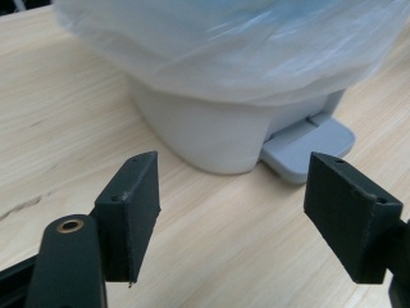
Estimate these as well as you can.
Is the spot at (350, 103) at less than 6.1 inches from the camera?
Nope

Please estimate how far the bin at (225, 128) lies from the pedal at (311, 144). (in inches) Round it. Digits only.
3

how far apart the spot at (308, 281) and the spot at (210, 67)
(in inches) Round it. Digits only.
5

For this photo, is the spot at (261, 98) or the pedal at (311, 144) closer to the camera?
spot at (261, 98)

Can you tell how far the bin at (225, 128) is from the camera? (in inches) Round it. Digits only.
7

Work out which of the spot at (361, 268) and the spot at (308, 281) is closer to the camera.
spot at (361, 268)

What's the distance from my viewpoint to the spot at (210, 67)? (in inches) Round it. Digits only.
5

